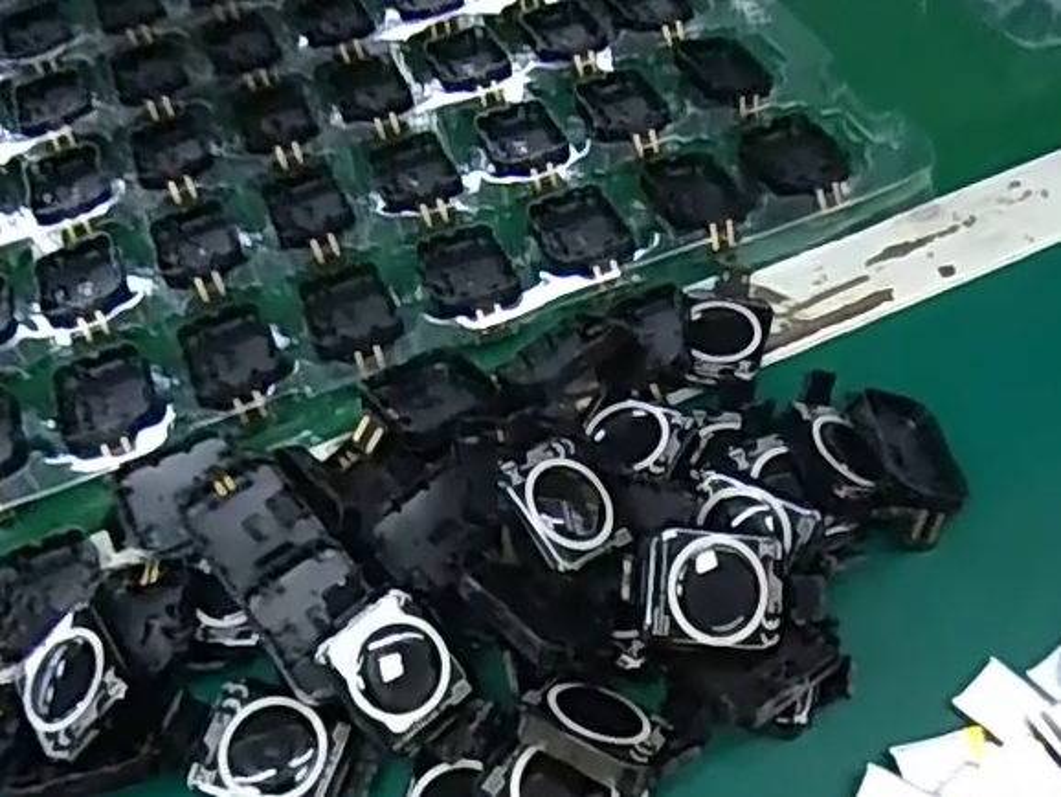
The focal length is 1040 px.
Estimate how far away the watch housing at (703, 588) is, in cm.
27.7
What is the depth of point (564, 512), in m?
0.287
